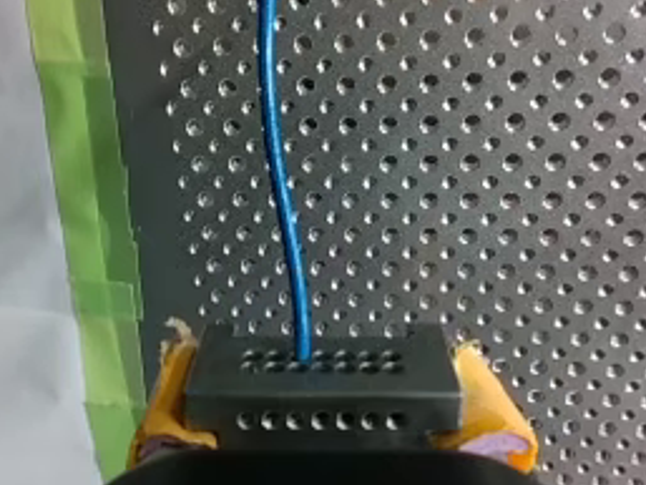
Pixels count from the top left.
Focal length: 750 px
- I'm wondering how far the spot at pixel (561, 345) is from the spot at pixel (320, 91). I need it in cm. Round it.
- Close to 19 cm.
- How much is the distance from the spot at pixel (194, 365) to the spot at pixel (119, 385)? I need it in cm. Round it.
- Roughly 38 cm in a straight line.
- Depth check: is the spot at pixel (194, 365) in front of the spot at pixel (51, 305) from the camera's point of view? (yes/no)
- yes
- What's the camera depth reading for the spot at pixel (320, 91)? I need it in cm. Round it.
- It's roughly 37 cm from the lens.
